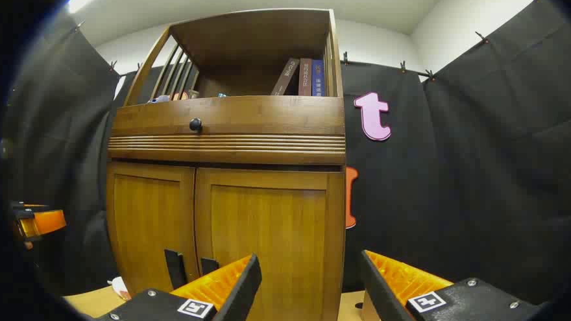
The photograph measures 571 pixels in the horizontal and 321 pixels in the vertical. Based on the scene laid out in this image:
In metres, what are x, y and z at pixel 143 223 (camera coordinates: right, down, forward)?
(-0.328, 0.161, 0.370)

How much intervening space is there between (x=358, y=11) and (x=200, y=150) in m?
2.751

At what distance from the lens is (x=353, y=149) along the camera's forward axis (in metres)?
0.962

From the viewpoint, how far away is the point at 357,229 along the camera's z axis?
0.877 meters

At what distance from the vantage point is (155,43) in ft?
1.690

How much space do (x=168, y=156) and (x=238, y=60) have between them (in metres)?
0.652

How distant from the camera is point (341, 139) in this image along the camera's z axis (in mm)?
377

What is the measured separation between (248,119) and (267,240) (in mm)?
264

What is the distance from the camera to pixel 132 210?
376mm

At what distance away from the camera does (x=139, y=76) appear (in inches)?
18.63

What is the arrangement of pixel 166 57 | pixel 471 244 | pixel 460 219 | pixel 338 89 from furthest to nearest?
pixel 166 57 → pixel 460 219 → pixel 471 244 → pixel 338 89

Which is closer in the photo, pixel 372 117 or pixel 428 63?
pixel 372 117

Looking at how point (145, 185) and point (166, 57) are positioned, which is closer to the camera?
point (145, 185)

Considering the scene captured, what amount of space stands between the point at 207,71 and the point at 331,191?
35.40 inches

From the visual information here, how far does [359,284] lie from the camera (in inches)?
32.02

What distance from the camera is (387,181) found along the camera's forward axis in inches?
36.02

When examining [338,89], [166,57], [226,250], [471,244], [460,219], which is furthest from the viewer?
[166,57]

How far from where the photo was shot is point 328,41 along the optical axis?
1.932ft

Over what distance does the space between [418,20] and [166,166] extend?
3.060m

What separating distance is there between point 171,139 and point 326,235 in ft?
1.241

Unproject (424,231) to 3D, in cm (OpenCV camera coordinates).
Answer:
(69.5, 41.6, 82.2)

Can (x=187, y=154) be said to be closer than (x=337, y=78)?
Yes

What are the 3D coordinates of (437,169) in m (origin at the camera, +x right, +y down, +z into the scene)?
(0.809, 0.059, 0.891)
